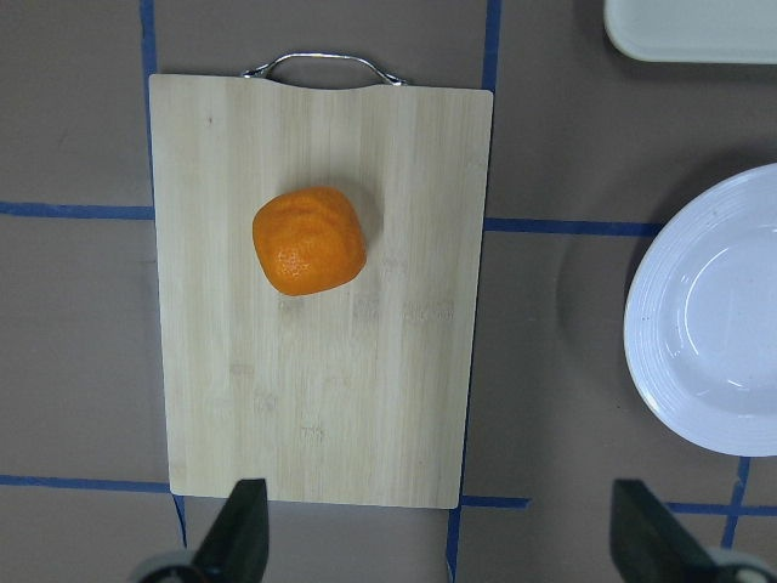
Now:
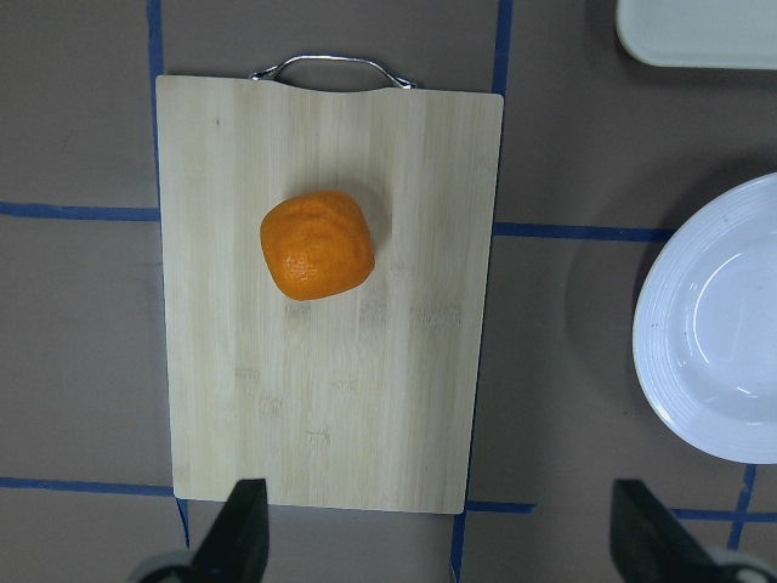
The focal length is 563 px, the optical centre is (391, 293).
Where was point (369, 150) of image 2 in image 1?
[361, 146]
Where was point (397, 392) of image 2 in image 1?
[391, 388]
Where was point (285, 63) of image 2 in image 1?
[277, 61]
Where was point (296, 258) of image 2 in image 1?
[288, 253]
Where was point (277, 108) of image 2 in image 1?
[269, 106]
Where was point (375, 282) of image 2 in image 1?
[368, 278]
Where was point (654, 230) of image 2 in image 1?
[645, 224]
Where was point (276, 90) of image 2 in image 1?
[267, 88]
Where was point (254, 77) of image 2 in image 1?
[246, 75]
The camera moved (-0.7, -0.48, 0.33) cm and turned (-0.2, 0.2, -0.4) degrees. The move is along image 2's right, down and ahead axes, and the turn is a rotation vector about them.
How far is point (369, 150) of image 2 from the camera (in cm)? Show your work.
Match in image 1: (361, 146)
Lens distortion: small
With the camera's turn undone = (361, 146) rotated by (0.2, -0.2, 0.4) degrees = (360, 144)
Parallax in x = 360 - 369 = -9 px, too small to triangulate
Depth ≈ 40.1 cm
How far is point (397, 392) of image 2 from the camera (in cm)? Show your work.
Match in image 1: (391, 388)
Lens distortion: small
With the camera's turn undone = (391, 388) rotated by (0.2, -0.2, 0.4) degrees = (388, 386)
Parallax in x = 388 - 397 = -9 px, too small to triangulate
Depth ≈ 44.5 cm
